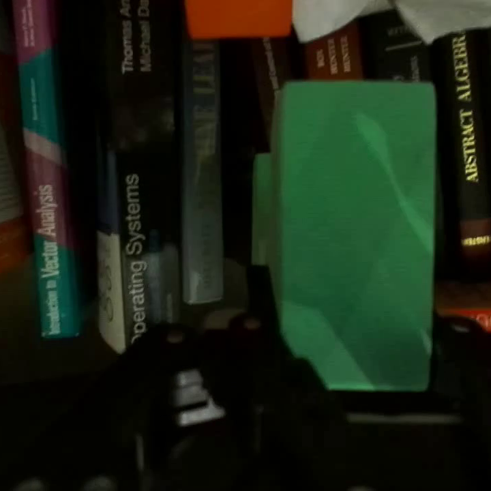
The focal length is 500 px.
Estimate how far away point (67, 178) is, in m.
0.30
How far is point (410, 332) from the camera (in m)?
0.12
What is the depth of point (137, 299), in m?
0.27
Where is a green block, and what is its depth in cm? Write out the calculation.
Position in the image: (355, 225)
Edge pixels: (350, 81), (350, 391)
Apparent size = 391 - 81 = 310 px
Actual size ≈ 7.5 cm
Distance = focal length × actual size / apparent size = 500 × 7.5 / 310 = 12.1 cm
